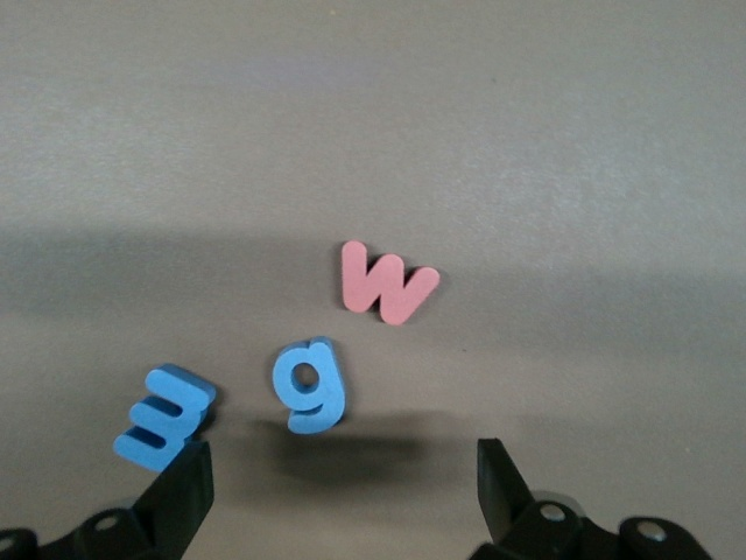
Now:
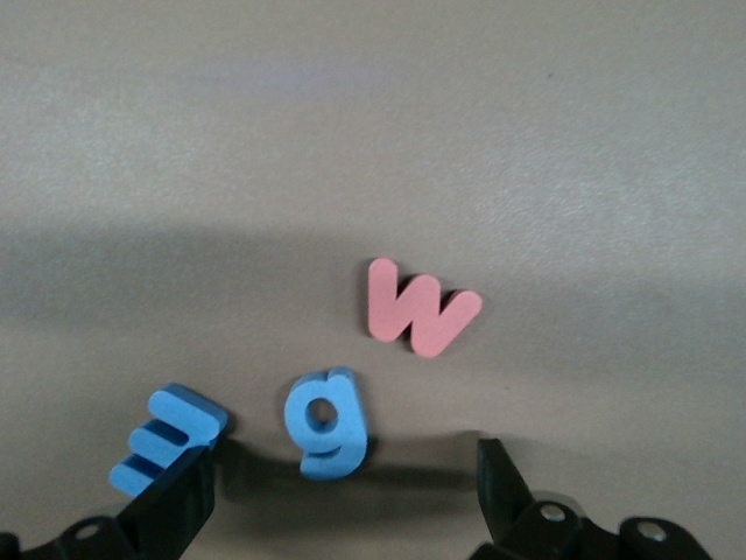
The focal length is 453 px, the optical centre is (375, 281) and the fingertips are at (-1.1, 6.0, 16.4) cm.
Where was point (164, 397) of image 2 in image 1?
[159, 375]
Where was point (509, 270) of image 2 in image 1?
[463, 248]
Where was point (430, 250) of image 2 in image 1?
[395, 233]
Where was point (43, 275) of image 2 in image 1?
[55, 263]
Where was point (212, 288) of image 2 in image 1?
[206, 271]
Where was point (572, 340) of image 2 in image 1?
[519, 307]
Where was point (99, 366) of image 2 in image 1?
[105, 343]
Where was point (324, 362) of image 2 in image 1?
[306, 332]
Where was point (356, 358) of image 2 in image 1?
[333, 328]
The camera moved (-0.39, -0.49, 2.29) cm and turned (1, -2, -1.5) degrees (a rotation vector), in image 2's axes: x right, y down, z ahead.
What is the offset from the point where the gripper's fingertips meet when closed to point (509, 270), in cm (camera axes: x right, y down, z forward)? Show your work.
Match in image 1: (463, 248)
Lens distortion: small
With the camera's turn undone = (463, 248) rotated by (-1, 2, 1.5) degrees = (480, 258)
Shift in x = 480 - 509 = -29 px
Pixels from centre = 480 - 375 = 105 px
Depth = (focal length × move right - pixels from centre × move ahead) / shift = (453 × (-0.39) - 105 × 2.29) / (-29) = (-176.67 - 240.45) / (-29) = -417.12 / (-29) = 14.4 cm
Right of the camera = (x - centre x) × depth / focal length = (509 - 375) × 14.4 / 453 = 4.3 cm
Down from the camera = (y - centre y) × depth / focal length = (270 - 281) × 14.4 / 453 = -0.3 cm
Offset = (right, down, depth) - fingertips = (4.3, -0.3, 14.4) - (-1.1, 6.0, 16.4) = (5.4, -6.3, -2.0) cm
Between the fingers? no
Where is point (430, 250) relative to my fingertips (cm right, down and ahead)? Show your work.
Match in image 1: (395, 233)
Lens distortion: small
With the camera's turn undone = (395, 233) rotated by (-1, 2, 1.5) degrees = (412, 242)
Shift in x = 412 - 430 = -18 px
Pixels from centre = 412 - 375 = 37 px
Depth = (focal length × move right - pixels from centre × move ahead) / shift = (453 × (-0.39) - 37 × 2.29) / (-18) = (-176.67 - 84.73) / (-18) = -261.4 / (-18) = 14.5 cm
Right of the camera = (x - centre x) × depth / focal length = (430 - 375) × 14.5 / 453 = 1.8 cm
Down from the camera = (y - centre y) × depth / focal length = (250 - 281) × 14.5 / 453 = -1.0 cm
Offset = (right, down, depth) - fingertips = (1.8, -1.0, 14.5) - (-1.1, 6.0, 16.4) = (2.9, -7.0, -1.9) cm
Between the fingers? no
